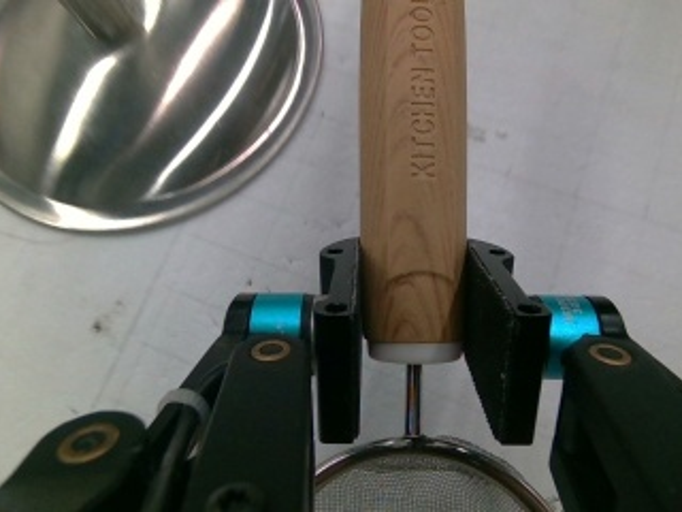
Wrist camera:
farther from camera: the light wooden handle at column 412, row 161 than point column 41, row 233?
No
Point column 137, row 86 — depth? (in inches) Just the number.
6.8
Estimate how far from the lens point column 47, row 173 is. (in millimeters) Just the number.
172
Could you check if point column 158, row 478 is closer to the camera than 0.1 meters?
Yes
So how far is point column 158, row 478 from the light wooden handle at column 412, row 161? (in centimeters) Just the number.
6.2
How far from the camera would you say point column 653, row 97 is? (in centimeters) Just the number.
16.4
